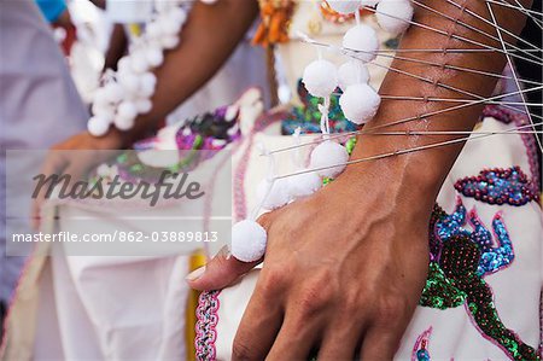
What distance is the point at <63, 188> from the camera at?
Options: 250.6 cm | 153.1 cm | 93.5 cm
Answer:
93.5 cm
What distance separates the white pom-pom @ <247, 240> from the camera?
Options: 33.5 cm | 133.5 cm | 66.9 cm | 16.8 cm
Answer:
66.9 cm
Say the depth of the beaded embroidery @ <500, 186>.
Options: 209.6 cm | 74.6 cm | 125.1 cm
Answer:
74.6 cm
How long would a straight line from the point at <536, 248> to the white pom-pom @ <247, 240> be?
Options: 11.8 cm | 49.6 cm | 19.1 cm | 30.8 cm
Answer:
19.1 cm
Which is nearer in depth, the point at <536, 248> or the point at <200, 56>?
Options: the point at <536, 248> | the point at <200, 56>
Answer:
the point at <536, 248>
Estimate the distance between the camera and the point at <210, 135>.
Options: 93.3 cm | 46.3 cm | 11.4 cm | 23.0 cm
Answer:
93.3 cm
